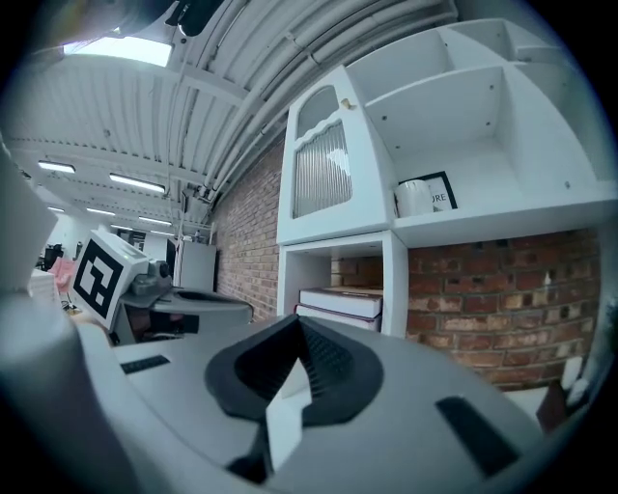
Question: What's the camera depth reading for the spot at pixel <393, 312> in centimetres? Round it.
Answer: 20

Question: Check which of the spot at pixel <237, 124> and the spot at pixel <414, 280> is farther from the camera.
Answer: spot at pixel <237, 124>

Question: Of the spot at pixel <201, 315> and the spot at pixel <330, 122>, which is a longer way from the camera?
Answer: spot at pixel <330, 122>

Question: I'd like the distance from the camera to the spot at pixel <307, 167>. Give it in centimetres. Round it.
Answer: 37

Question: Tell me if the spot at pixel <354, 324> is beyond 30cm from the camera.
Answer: No

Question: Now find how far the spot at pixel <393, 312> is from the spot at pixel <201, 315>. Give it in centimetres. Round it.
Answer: 26

